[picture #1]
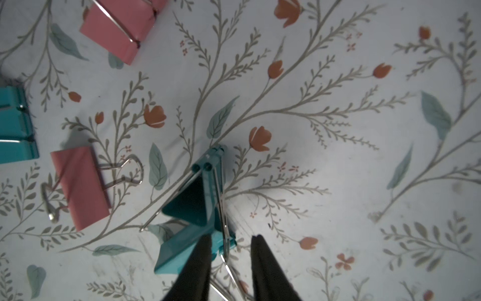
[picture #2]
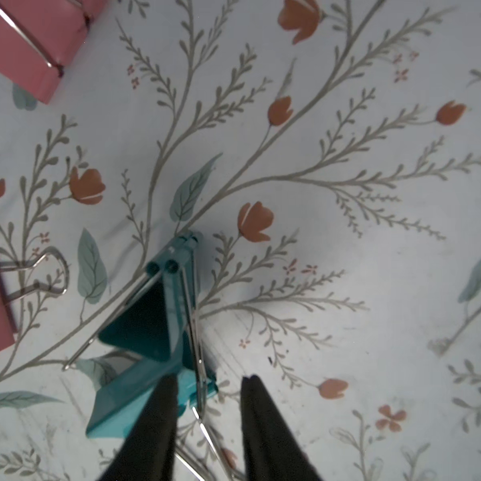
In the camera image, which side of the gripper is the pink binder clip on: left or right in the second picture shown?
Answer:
Left.
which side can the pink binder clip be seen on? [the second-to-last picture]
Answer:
Left.
